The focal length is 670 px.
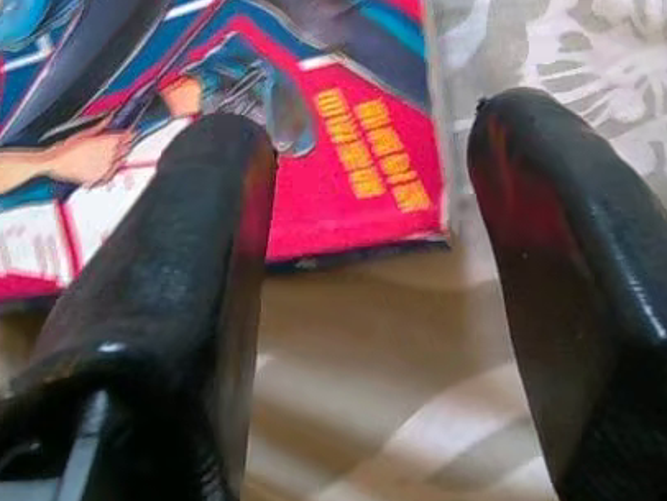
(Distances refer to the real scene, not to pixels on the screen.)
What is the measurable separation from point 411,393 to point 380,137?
0.058 meters

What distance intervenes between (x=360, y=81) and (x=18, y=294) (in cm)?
10.8

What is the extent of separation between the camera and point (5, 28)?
19.9cm

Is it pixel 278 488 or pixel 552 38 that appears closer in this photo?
pixel 552 38

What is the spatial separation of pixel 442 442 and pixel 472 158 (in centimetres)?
6.7

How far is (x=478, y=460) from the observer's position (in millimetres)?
147

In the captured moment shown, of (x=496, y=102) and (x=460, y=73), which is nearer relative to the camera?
(x=496, y=102)

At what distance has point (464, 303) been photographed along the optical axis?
0.465 feet

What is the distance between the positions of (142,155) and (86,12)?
0.168 ft

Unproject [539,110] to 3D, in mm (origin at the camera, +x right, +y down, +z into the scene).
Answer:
(30, -20, 92)

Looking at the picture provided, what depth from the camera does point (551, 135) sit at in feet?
0.259

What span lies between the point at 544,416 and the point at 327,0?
11.6cm

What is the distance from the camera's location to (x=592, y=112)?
13.3cm

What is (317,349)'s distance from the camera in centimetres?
15.3

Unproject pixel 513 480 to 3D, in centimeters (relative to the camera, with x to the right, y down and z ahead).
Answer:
(4.0, 5.1, 14.6)

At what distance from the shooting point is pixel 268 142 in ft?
0.332

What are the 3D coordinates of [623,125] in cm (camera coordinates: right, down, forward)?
(6.0, -2.6, 13.0)

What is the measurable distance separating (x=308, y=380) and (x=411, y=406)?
25 millimetres

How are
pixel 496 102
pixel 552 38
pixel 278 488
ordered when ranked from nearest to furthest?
pixel 496 102 < pixel 552 38 < pixel 278 488

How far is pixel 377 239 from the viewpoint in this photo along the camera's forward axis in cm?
14.5

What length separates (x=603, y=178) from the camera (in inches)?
2.69

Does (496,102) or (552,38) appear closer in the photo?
(496,102)

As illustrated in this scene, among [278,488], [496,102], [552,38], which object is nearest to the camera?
[496,102]
